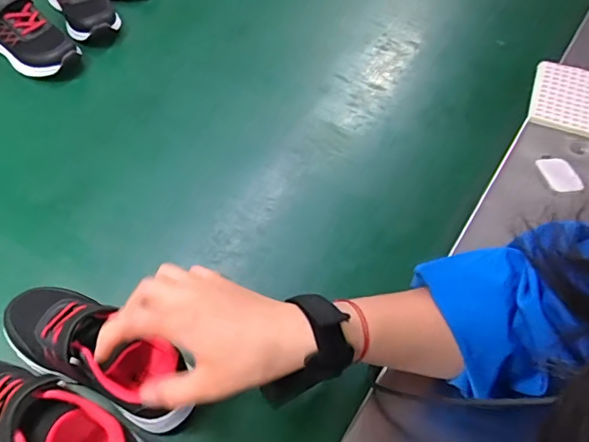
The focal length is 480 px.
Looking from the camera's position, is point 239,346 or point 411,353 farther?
point 411,353

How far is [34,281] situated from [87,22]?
15.89 inches

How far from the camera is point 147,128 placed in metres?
0.586

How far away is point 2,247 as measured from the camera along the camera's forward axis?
0.462 metres

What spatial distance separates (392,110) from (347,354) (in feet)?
1.311

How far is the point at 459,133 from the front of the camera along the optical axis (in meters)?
0.628

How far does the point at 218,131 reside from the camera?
1.968ft

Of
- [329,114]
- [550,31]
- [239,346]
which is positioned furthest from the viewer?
[550,31]

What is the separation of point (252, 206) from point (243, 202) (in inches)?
0.47

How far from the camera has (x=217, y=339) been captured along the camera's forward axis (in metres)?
0.314

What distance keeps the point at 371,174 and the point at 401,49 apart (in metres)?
0.239

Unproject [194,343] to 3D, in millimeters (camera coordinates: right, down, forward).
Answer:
(-67, 82, 312)

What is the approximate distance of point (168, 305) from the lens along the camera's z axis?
12.75 inches

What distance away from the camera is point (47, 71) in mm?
625

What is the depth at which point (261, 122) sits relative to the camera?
2.008ft

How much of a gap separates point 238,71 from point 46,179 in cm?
29.2

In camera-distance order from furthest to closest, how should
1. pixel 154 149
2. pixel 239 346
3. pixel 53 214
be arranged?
1. pixel 154 149
2. pixel 53 214
3. pixel 239 346

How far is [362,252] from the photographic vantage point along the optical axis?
523mm

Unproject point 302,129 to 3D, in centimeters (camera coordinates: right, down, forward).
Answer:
(0.8, -11.3, 61.2)

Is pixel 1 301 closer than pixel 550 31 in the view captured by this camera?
Yes

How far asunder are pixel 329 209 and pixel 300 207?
32 millimetres

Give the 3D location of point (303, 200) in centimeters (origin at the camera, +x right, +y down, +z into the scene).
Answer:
(0.8, -2.3, 54.9)

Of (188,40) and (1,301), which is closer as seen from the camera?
(1,301)
